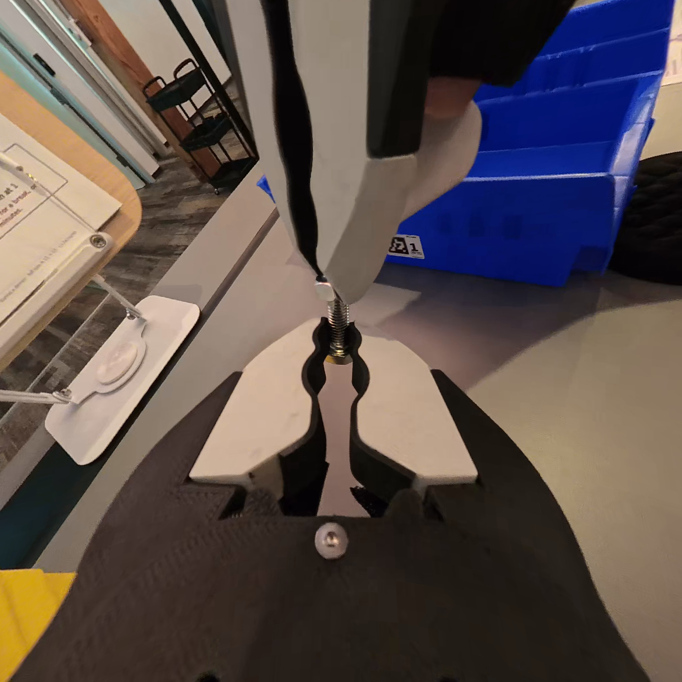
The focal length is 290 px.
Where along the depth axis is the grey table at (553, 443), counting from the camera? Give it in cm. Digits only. 18.0
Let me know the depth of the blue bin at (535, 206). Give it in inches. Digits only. 6.8
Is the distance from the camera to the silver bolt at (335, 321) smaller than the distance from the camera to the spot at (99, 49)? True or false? True.
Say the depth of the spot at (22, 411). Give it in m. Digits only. 1.893
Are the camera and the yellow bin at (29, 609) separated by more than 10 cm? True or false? True.
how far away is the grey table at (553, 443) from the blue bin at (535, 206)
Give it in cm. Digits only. 14.7
